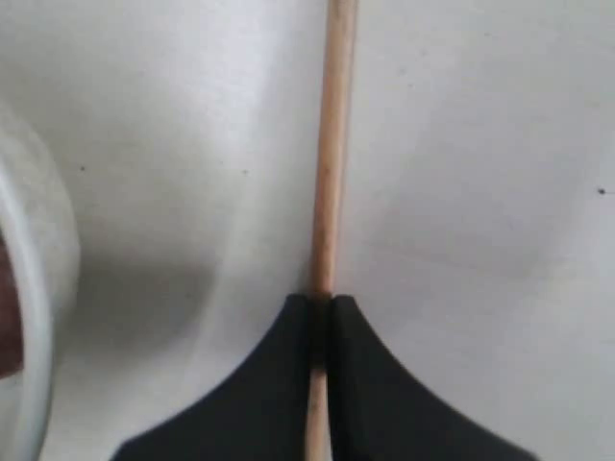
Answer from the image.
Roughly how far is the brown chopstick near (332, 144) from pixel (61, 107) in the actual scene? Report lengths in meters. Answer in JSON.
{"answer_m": 0.07}
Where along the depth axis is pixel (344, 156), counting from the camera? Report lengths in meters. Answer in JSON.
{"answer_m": 0.12}
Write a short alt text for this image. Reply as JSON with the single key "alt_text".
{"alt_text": "Close-up of a slim brown stick on a pale surface, with dark gripper fingers at the bottom and part of a white rounded object on the left."}
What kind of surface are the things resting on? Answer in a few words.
A pale, speckled flat surface
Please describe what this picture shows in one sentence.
A thin brown stick lies on a pale, speckled surface between dark gripper fingers, with part of a rounded white object that has a dark reddish-brown inside at the left edge.
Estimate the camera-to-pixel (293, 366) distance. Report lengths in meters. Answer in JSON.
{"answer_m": 0.08}
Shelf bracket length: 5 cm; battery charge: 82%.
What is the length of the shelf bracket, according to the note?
The shelf bracket is 5 cm long.
